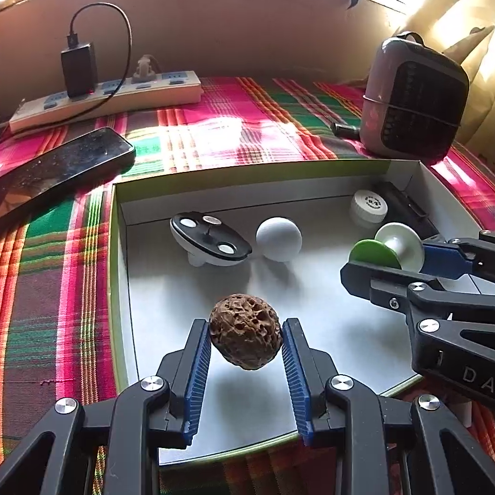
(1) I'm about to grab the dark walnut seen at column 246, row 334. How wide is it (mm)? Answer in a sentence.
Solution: The dark walnut seen at column 246, row 334 measures 27 mm across.
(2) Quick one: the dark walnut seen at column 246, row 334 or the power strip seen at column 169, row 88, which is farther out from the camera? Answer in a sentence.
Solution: Of the power strip seen at column 169, row 88 and the dark walnut seen at column 246, row 334, the more distant from the viewpoint is the power strip.
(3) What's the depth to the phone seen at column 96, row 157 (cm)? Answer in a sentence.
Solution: Measured from the camera, the phone seen at column 96, row 157 is 21.4 cm away.
